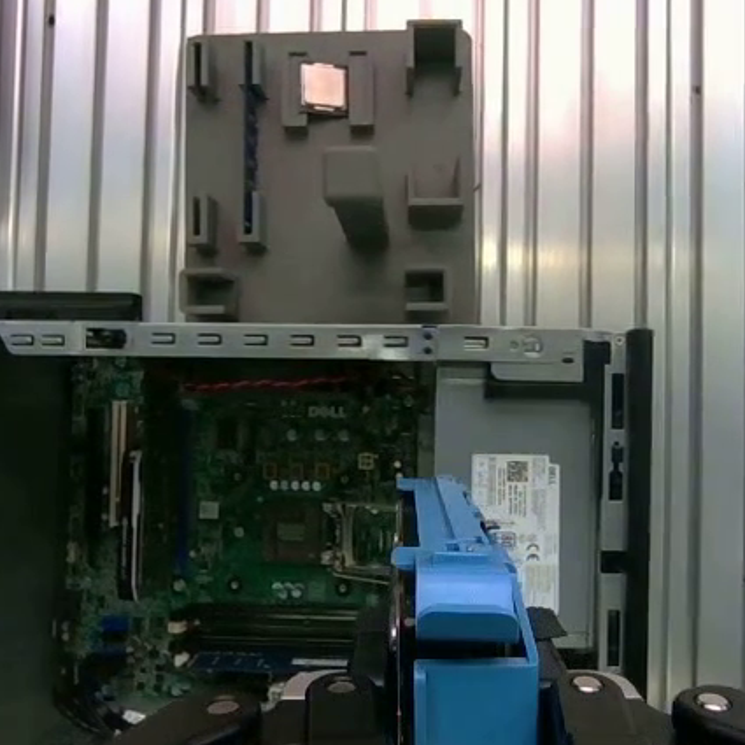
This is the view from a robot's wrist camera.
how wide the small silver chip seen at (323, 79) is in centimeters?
3.1 cm
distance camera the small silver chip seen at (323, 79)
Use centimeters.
49.2 cm
